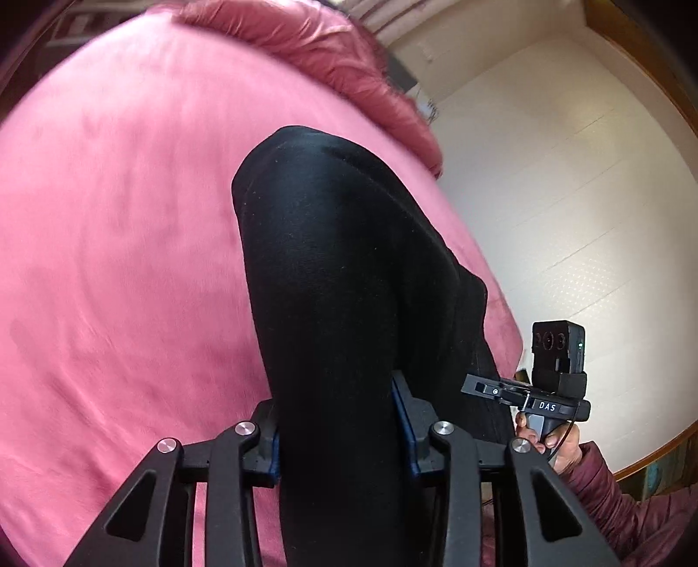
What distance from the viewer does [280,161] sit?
3.80 inches

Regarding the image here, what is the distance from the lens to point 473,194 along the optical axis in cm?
198.9

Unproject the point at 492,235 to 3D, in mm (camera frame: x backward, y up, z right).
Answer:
(-1907, 555, 1202)

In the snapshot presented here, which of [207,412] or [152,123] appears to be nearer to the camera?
[207,412]

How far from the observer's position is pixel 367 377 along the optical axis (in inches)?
3.46

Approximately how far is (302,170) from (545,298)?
7.168 feet

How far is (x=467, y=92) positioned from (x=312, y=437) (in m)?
3.088

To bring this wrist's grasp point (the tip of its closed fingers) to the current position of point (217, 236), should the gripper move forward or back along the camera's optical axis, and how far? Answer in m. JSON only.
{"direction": "forward", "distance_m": 0.071}

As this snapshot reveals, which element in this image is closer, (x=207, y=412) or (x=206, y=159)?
(x=207, y=412)

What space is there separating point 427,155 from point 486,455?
5.459 feet

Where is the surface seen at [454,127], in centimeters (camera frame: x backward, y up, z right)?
(-203.3, 169.6, 106.2)

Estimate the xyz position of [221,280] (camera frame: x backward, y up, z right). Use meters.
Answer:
(-0.186, 0.018, -0.090)

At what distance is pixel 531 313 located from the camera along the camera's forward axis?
5.624 ft

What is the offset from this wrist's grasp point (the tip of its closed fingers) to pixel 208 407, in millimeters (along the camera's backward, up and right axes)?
(-9, -27, -81)

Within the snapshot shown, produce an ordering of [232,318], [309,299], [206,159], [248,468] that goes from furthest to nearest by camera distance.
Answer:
1. [206,159]
2. [232,318]
3. [309,299]
4. [248,468]

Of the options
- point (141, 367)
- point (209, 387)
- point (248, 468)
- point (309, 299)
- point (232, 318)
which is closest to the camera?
point (248, 468)

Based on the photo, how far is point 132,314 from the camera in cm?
12.6

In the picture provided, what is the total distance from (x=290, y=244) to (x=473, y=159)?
2.543 meters

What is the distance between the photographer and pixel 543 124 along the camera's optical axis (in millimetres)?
1471

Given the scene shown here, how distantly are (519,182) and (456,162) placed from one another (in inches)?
24.33

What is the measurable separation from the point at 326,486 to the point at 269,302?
67mm

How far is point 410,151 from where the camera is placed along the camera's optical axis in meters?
1.320

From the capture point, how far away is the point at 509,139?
5.619ft

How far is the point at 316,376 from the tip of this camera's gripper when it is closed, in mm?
49

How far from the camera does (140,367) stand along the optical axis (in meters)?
0.119

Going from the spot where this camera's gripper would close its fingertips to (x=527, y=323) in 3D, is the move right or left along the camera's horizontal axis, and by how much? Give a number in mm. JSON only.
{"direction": "right", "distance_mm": 1418}

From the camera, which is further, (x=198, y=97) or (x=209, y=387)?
(x=198, y=97)
